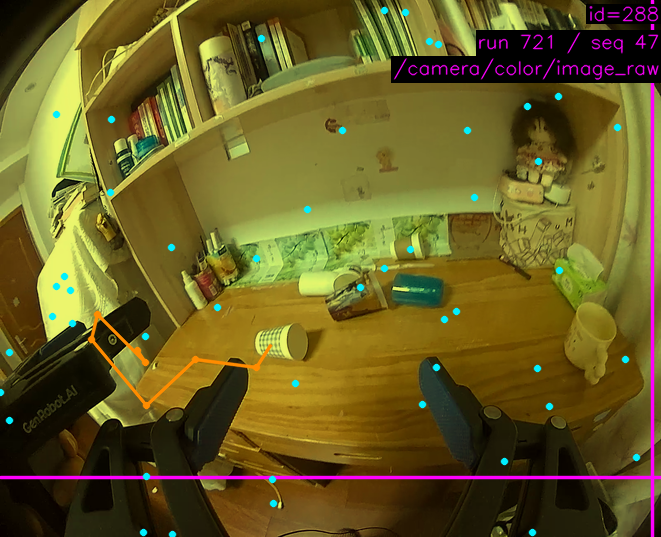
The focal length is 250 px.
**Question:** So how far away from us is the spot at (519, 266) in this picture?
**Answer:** Roughly 0.515 m

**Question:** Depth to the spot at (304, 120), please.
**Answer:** Roughly 0.546 m

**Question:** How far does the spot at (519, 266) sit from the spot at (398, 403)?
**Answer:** Roughly 0.464 m

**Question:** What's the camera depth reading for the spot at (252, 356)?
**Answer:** Roughly 0.514 m

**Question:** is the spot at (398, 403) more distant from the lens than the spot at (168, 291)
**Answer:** No

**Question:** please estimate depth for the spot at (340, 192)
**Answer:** Roughly 0.654 m

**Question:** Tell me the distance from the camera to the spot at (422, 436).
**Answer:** Roughly 0.299 m

